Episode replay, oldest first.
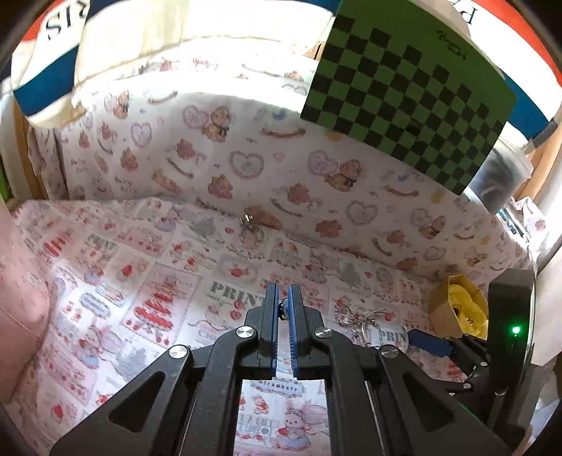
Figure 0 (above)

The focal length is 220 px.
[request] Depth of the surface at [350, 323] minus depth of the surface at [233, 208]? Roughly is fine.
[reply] About -0.05 metres
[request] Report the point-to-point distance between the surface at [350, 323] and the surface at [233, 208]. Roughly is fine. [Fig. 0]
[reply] About 0.18 metres
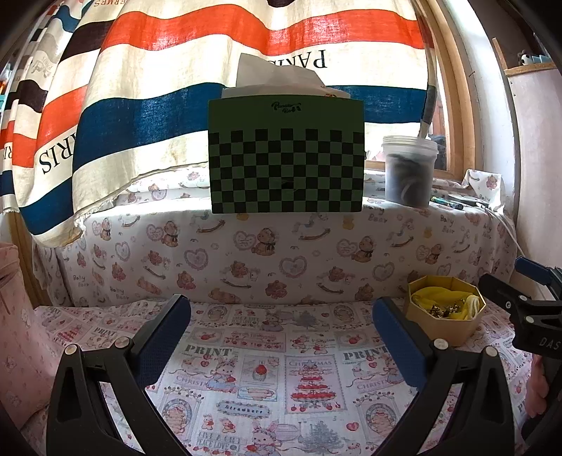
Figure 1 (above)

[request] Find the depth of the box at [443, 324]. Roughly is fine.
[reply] About 0.18 metres
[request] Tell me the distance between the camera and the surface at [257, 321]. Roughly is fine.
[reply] About 0.26 metres
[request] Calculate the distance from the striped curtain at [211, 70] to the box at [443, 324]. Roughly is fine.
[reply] About 0.42 metres
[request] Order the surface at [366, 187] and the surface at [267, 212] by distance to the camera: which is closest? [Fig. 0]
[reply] The surface at [366, 187]
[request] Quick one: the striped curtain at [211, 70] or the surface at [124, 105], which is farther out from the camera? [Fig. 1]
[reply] The striped curtain at [211, 70]
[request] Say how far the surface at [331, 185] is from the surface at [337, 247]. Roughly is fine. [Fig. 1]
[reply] About 0.09 metres
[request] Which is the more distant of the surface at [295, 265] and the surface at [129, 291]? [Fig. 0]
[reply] The surface at [295, 265]
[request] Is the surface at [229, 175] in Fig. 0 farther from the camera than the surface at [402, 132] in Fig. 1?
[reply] No
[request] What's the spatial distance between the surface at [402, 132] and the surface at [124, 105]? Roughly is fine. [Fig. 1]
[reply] About 0.40 metres
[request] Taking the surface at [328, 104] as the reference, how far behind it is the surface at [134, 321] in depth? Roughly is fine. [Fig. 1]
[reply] About 0.05 metres
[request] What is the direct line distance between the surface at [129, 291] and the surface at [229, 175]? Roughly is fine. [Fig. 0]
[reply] About 0.15 metres
